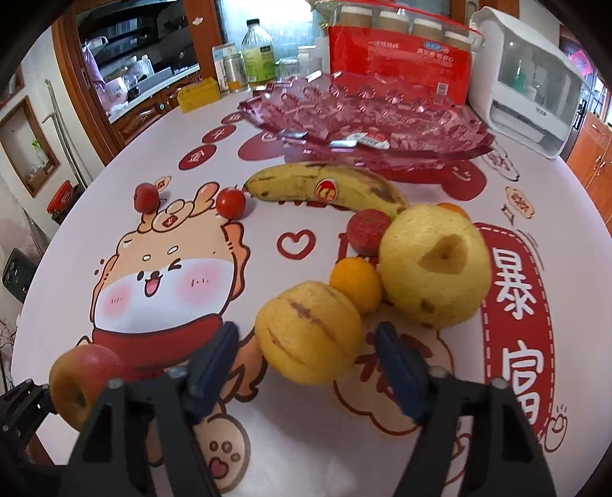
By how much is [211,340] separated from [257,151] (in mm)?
242

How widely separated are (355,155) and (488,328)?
15.8 cm

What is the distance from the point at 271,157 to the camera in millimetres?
251

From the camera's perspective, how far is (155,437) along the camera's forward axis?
0.102 meters

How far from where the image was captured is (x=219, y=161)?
25.9 centimetres

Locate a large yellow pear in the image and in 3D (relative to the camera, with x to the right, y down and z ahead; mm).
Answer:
[435, 267], at (65, 2, 105)

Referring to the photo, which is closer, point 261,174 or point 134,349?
point 134,349

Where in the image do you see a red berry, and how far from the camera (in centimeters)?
[145, 196], 20.2 centimeters

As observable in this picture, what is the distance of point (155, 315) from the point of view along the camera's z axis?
6.05 inches

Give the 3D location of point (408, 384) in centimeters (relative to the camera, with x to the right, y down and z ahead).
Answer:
(3.4, 4.1, 6.6)

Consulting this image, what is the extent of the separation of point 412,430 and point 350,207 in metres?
0.169

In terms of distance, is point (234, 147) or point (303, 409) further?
point (234, 147)

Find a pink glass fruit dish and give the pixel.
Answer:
[367,111]

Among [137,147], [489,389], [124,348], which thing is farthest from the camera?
[137,147]

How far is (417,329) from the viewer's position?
0.137 metres

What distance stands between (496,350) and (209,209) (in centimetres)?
27.6

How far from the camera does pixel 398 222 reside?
119 millimetres

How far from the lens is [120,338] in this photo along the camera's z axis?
143 millimetres

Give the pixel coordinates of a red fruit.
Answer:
(367, 231)

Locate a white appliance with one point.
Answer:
(531, 80)

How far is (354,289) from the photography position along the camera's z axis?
0.419 ft

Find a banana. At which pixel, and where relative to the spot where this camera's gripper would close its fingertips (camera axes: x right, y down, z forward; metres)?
[325,189], offset (0.014, -0.096, 0.051)

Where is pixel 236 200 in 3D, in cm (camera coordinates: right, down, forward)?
(-5.9, -5.2, 18.5)
